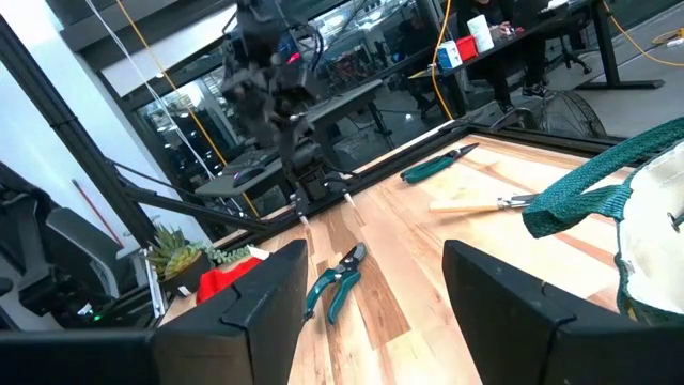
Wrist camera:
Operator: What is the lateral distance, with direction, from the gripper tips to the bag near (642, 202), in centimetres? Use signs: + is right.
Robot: +11
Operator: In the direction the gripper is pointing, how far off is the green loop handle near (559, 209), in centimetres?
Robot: 4
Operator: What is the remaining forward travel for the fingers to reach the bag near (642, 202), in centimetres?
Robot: 3
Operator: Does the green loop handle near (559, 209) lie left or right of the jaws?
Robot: right
